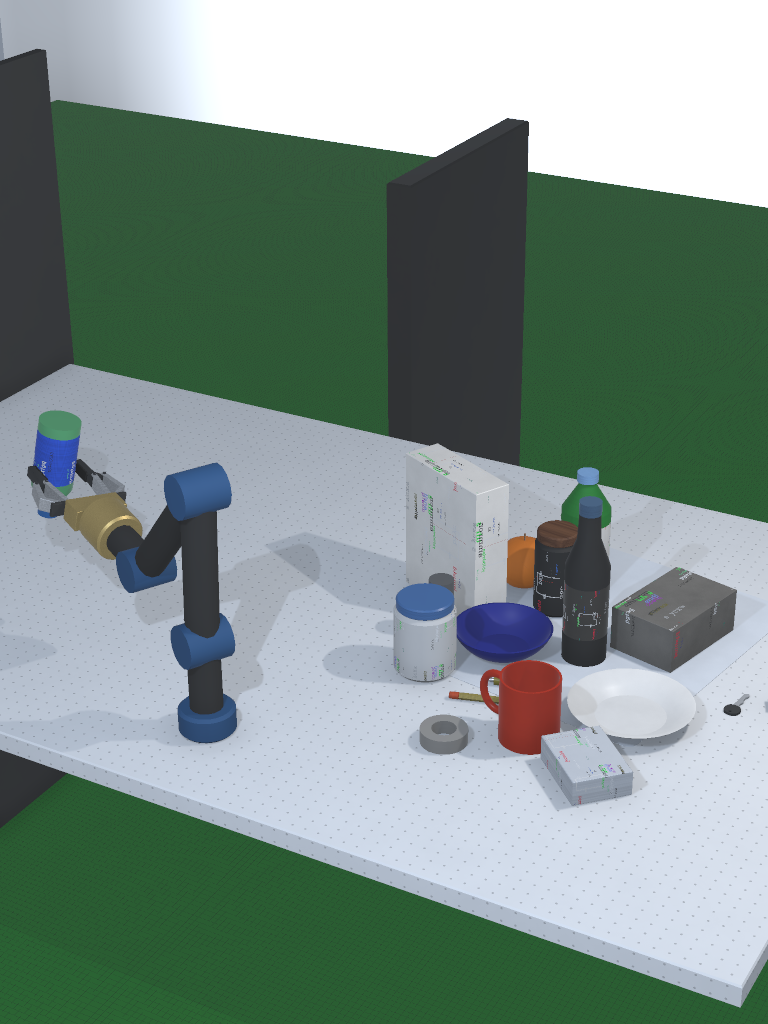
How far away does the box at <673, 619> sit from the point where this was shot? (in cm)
247
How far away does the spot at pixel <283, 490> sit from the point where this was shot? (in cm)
296
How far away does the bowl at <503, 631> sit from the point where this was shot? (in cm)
256
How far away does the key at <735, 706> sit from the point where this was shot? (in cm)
239
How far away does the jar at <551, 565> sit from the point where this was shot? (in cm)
256
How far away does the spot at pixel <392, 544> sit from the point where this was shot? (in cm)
280
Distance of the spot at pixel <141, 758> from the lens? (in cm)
230
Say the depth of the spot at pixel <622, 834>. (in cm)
216
